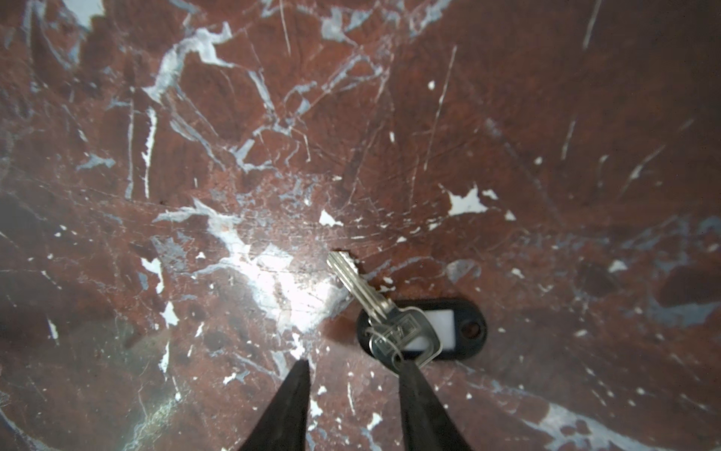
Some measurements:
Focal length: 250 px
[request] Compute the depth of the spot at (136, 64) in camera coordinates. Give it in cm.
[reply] 10 cm
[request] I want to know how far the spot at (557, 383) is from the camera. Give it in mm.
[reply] 96 mm
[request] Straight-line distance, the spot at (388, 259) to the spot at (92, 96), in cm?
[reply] 14 cm
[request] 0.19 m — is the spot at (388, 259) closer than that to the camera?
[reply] yes
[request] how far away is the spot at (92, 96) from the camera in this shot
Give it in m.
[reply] 0.10 m
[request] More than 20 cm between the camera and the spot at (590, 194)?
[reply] no
